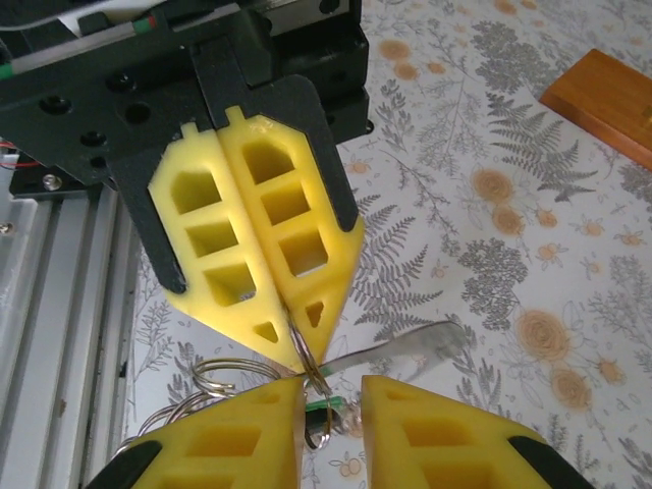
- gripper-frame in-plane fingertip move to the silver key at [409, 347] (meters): right by 0.059, down by 0.120
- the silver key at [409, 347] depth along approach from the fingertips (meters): 0.162
